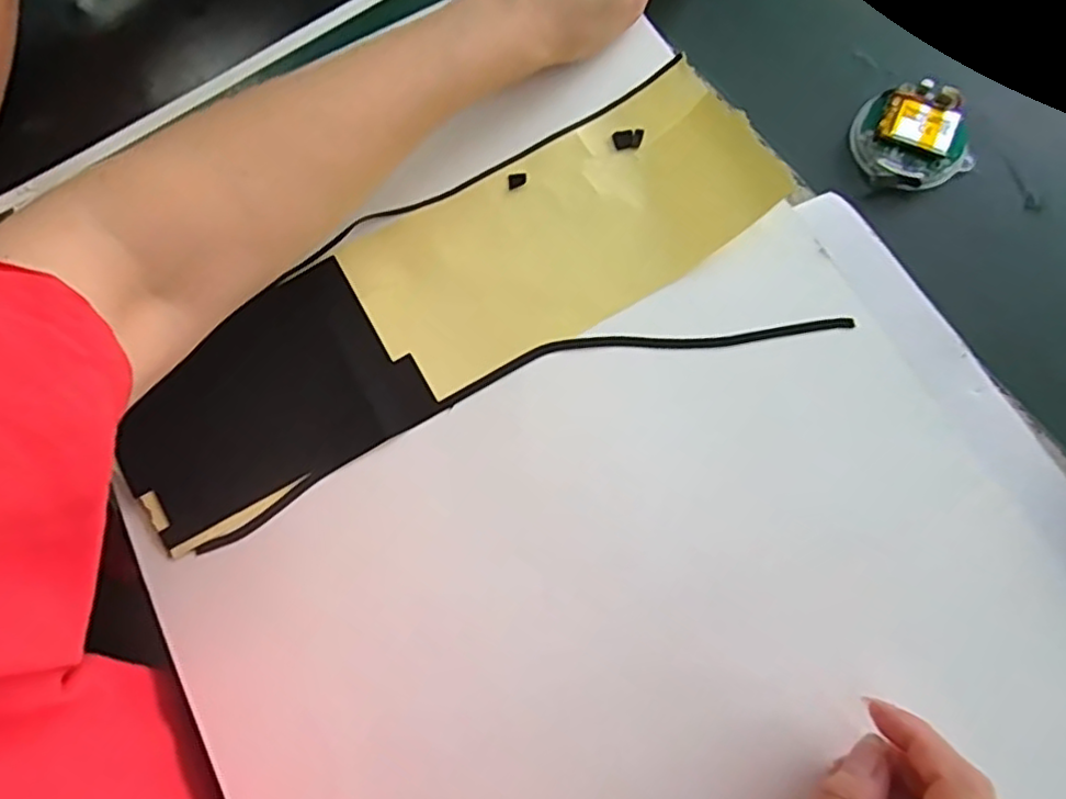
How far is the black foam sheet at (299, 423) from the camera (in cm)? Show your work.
Endpoints: (150, 520), (409, 356)
True size: about 15.2 cm
Size in the image = sqrt((409 - 150)^2 + (520 - 356)^2) = 307 px
Focal length: about 680 px
Depth = focal length * true size / size in the image = 680 * 15.2 / 307 = 33.7 cm
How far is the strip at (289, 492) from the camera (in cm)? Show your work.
Endpoints: (168, 553), (846, 316)
True size: about 35.6 cm
Size in the image = sqrt((846 - 168)^2 + (553 - 316)^2) = 718 px
Depth = focal length * true size / size in the image = 680 * 35.6 / 718 = 33.7 cm
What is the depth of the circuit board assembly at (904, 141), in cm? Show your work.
Endpoints: (847, 134), (967, 134)
True size: about 6.6 cm
Size in the image = 967 - 847 = 120 px
Depth = focal length * true size / size in the image = 680 * 6.6 / 120 = 37.4 cm
